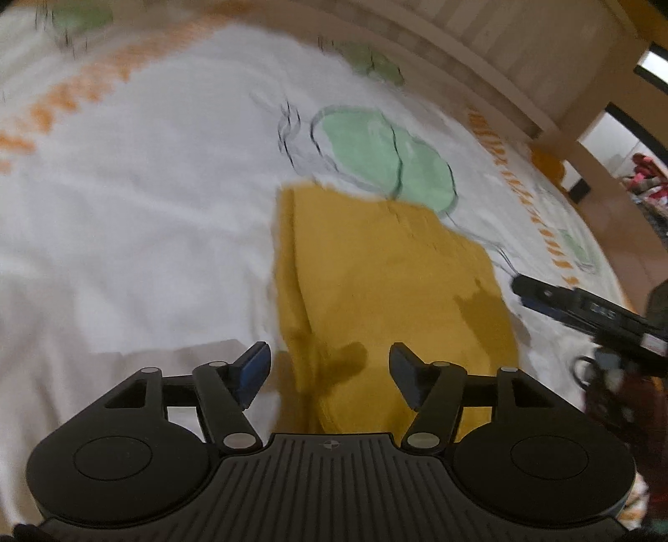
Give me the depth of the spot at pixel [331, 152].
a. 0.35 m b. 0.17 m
a.
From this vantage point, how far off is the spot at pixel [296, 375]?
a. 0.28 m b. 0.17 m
b.
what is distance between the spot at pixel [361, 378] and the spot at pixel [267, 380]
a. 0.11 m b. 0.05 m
b.
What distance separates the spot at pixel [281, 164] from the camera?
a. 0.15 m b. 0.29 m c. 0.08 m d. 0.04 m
b.
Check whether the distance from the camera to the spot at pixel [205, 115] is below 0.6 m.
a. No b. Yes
b.
